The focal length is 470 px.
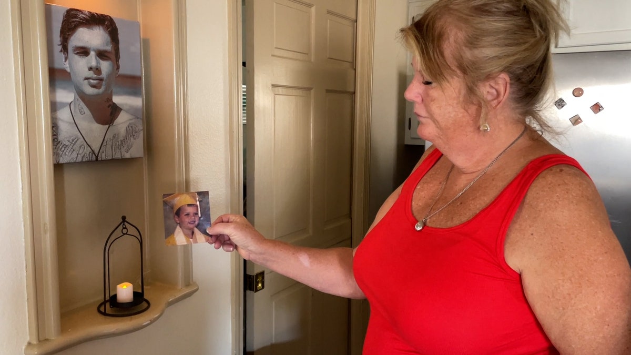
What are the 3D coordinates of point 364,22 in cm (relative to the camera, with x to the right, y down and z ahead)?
(24, -75, 229)

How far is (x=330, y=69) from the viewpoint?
208 centimetres

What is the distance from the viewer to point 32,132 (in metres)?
1.00

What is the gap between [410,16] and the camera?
2527 millimetres

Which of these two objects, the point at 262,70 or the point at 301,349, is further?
the point at 301,349

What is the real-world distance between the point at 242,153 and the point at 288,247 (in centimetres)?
44

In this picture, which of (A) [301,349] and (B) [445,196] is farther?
(A) [301,349]

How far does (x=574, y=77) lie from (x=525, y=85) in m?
1.31

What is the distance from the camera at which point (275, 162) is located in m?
1.81

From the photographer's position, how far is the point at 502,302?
80cm

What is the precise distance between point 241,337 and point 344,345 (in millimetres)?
883

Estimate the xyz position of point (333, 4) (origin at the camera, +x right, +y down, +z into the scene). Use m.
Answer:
(0.08, -0.76, 2.08)

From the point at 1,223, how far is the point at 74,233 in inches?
11.5

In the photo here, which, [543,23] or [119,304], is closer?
[543,23]

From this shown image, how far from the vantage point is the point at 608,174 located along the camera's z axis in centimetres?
196

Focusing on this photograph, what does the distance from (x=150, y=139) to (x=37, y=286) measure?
54cm

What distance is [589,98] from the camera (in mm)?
1953

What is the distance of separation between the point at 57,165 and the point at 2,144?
0.25 meters

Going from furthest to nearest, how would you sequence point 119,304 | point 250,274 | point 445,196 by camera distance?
point 250,274
point 119,304
point 445,196

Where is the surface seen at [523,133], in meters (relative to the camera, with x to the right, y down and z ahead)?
(0.41, -0.09, 0.93)

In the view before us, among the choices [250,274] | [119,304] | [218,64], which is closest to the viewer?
[119,304]

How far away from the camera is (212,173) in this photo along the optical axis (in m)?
1.50

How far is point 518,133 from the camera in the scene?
3.05ft
